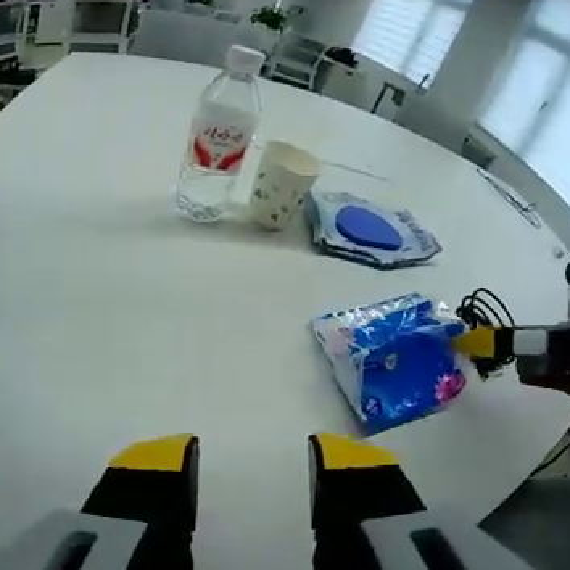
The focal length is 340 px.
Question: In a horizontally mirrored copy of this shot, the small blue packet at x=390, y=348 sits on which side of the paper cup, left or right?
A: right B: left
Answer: B

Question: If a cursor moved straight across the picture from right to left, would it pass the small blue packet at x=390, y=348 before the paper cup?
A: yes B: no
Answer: A

